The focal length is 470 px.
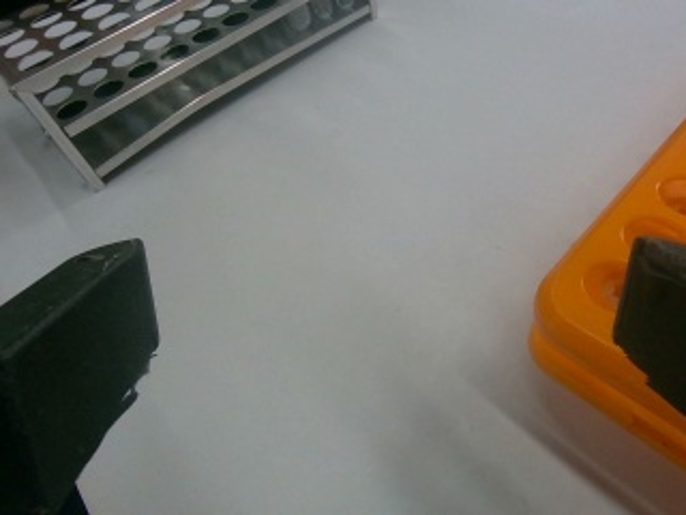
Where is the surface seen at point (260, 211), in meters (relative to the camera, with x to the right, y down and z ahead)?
(-0.044, -0.024, 0.249)

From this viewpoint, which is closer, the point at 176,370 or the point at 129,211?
the point at 176,370

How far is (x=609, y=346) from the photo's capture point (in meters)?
0.121

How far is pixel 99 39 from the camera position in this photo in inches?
9.70

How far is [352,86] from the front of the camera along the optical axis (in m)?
0.306

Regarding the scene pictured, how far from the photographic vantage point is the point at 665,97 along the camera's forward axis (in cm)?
24.5

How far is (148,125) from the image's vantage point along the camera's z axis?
0.289 meters

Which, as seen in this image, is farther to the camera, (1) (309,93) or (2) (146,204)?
(1) (309,93)

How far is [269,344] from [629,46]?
0.277m

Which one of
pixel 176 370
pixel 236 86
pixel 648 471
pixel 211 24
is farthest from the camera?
pixel 236 86

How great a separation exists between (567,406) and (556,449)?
16mm

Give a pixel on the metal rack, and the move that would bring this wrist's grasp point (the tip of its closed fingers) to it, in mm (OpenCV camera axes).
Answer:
(166, 65), offset (-116, -121, 167)

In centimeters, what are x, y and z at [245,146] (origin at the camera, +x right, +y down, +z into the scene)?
(-6.0, -6.8, 28.7)

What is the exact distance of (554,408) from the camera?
0.159 m

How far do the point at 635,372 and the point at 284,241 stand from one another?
0.160 meters

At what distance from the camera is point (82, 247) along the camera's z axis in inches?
10.14

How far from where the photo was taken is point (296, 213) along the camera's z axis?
9.56 inches

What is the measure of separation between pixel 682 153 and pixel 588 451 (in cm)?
10.5
